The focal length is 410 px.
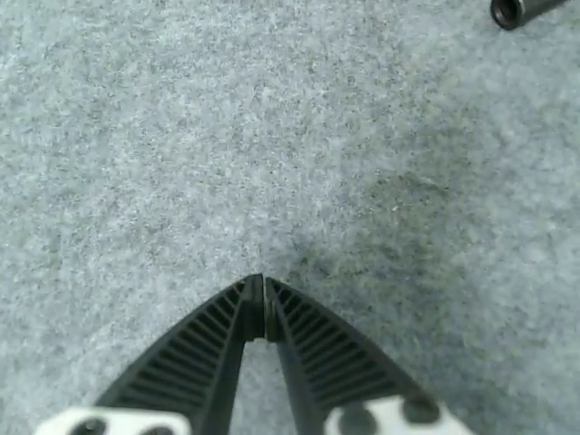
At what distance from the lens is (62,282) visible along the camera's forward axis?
168 millimetres

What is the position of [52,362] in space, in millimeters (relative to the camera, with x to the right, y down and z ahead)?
(-92, 56, 159)

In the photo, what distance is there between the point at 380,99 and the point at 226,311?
11.6cm

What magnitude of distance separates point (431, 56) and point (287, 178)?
0.282 feet

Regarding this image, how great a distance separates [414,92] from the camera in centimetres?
17.9

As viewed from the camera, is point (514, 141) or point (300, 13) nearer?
point (514, 141)

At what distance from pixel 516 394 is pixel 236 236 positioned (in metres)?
0.116

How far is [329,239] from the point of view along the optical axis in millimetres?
164

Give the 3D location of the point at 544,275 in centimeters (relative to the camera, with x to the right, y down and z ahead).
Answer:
(9.5, 2.2, 15.3)

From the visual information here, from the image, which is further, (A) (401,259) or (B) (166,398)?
(A) (401,259)

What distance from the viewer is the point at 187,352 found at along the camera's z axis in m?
0.097

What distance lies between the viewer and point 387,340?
0.151m

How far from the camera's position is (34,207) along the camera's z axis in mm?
179

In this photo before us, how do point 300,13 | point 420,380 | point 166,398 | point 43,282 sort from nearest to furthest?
point 166,398, point 420,380, point 43,282, point 300,13

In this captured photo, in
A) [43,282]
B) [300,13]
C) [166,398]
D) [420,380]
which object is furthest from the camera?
[300,13]

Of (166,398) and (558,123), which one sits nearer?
(166,398)

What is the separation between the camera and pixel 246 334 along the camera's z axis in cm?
11.7

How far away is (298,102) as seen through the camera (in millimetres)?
183

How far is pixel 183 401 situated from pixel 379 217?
0.107 metres

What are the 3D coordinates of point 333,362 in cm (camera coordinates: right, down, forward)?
(1.0, 3.2, 8.9)

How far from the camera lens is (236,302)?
0.402 ft

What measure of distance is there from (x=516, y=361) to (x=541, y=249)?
0.141 feet

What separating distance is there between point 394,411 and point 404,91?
142 mm
